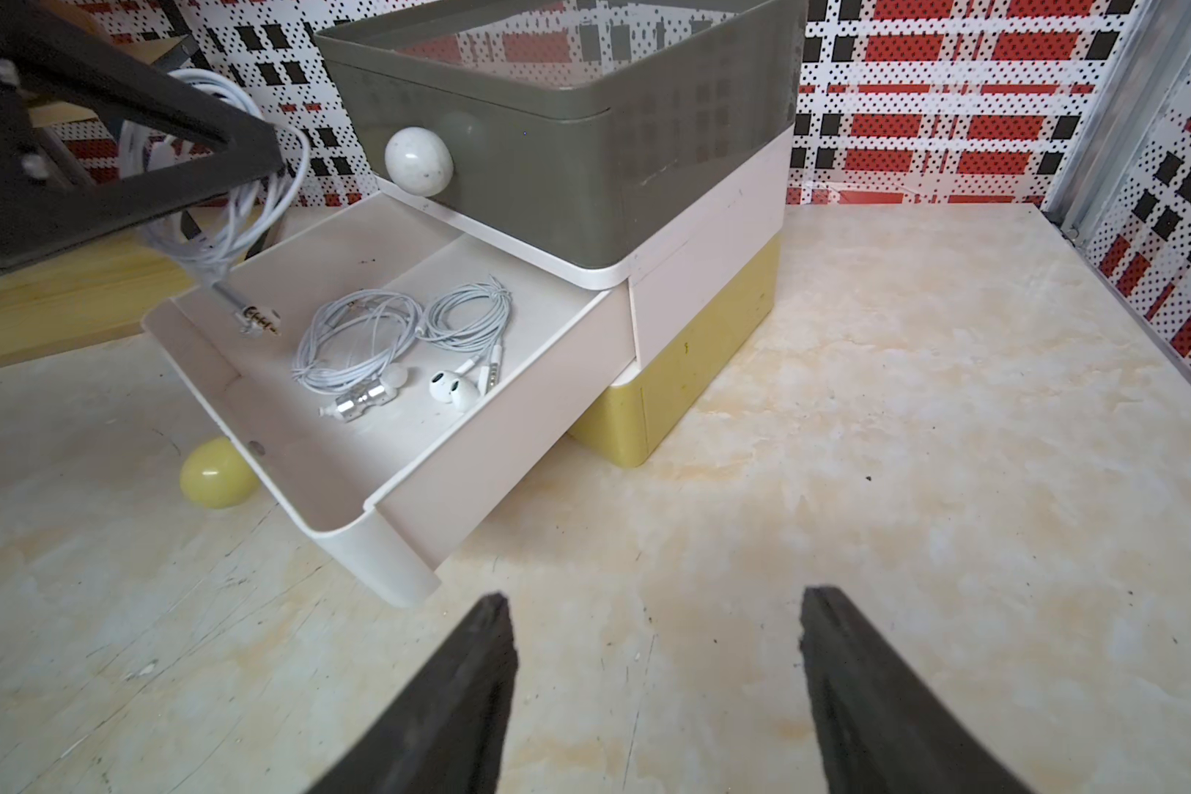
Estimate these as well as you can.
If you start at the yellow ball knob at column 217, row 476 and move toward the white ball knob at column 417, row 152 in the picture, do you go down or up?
up

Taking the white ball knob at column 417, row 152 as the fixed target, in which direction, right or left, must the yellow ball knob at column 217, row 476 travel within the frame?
right

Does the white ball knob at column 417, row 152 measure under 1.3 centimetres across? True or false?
False

